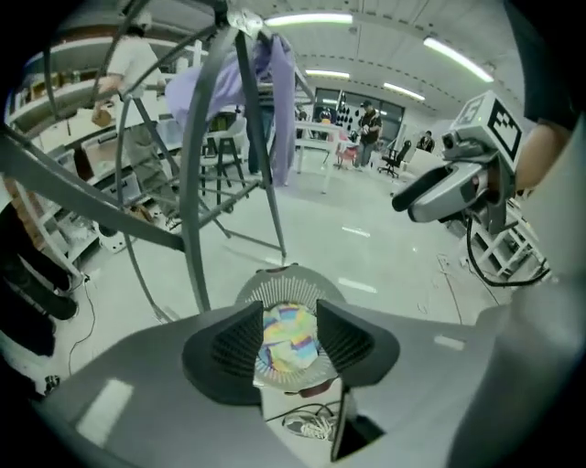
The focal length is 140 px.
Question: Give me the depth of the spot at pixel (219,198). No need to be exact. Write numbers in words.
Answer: forty-five inches

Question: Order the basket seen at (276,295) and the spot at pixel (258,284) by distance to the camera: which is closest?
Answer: the spot at pixel (258,284)

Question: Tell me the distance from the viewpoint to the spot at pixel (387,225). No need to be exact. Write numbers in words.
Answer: forty-nine inches

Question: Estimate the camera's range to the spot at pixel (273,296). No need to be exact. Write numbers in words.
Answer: twenty-one inches

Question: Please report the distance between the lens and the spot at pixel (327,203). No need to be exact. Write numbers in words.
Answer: fifty-seven inches

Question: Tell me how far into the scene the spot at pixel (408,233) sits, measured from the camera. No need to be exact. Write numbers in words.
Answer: forty-seven inches

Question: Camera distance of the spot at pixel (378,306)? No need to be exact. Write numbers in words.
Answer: twenty-five inches

